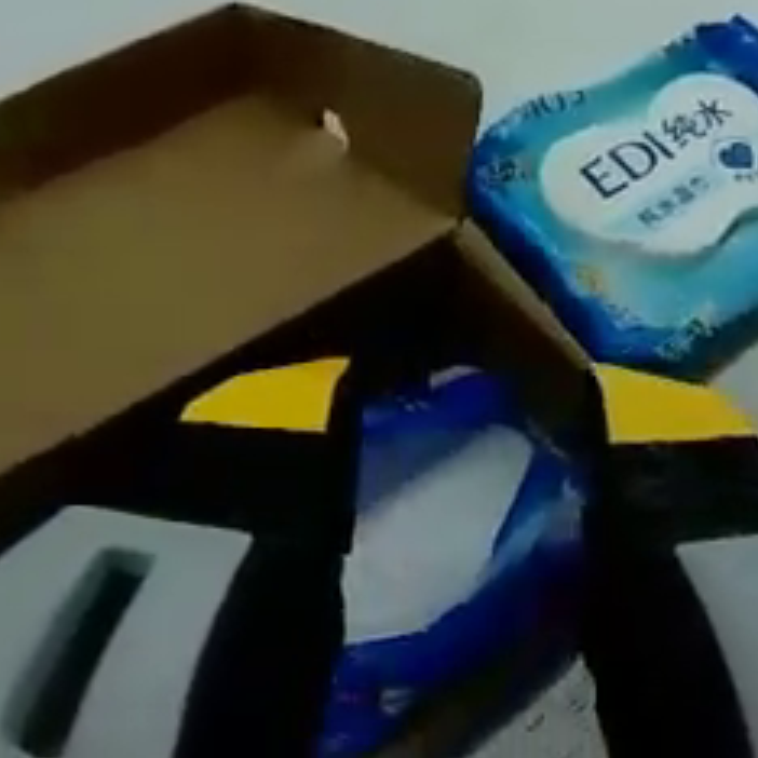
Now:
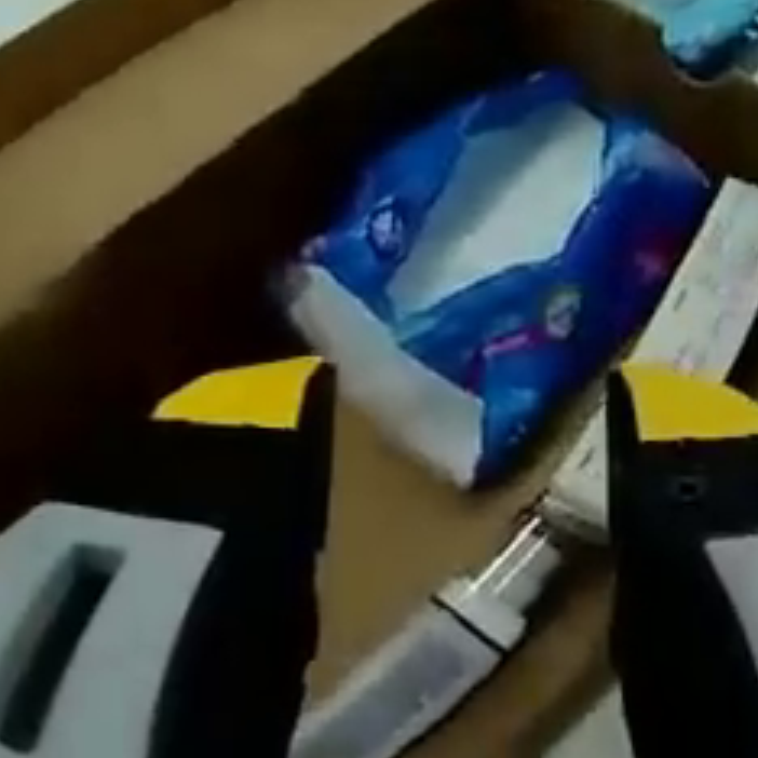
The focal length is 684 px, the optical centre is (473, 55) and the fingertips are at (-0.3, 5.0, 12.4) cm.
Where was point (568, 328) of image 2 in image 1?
[404, 711]
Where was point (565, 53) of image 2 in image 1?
[502, 352]
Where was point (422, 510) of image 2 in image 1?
out of view
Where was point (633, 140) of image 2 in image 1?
[546, 517]
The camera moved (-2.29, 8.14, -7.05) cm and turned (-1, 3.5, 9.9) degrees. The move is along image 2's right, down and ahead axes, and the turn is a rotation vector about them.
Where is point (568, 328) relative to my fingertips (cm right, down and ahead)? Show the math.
Match in image 1: (404, 711)
Lens distortion: too large to triangulate
Estimated depth ≈ 19.0 cm
Right of the camera ≈ 2.8 cm
Down from the camera ≈ 8.1 cm
Offset = (right, down, depth) − fingertips = (2.8, 8.1, 19.0) − (-0.3, 5.0, 12.4) = (3.1, 3.1, 6.6) cm
Would the fingertips close on that exact spot? no
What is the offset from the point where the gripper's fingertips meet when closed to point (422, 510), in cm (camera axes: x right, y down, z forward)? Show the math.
Match in image 1: out of view, so can't triangulate
Estimated depth ≈ 18.6 cm
Right of the camera ≈ -1.7 cm
Down from the camera ≈ 14.8 cm
Offset = (right, down, depth) − fingertips = (-1.7, 14.8, 18.6) − (-0.3, 5.0, 12.4) = (-1.4, 9.8, 6.2) cm
Would the fingertips close on that exact spot? no
